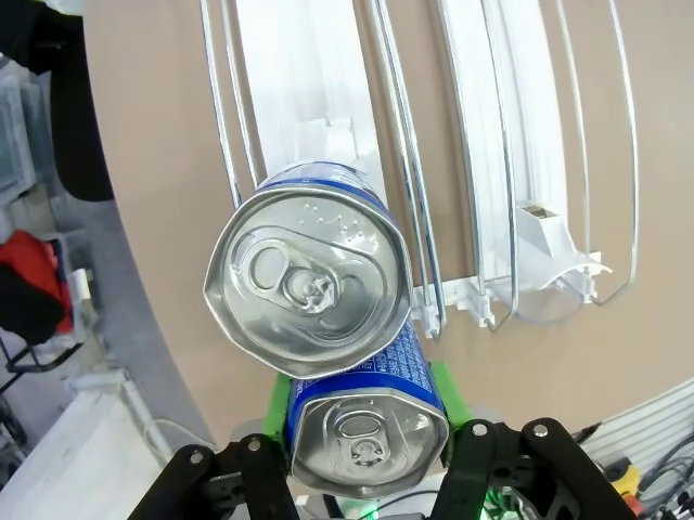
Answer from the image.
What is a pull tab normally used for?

It is used to open a can.

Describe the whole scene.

Two blue cans with silver lids sit close together near a gripper with black arms and green fingers. Behind them, a white rack with metal wire rails rests on a round tan tabletop. Off to the left, a grey floor holds some clutter, including something red and black.

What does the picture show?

A robot gripper with black and green parts is at a round tan table, with two blue drink cans and a white rack with metal wire rails in view.

Depth check: which is nearer the camera, the spot at pixel (458,176) or the spot at pixel (519,475)?

The nearer to the camera, of the spot at pixel (458,176) and the spot at pixel (519,475), is the spot at pixel (519,475).

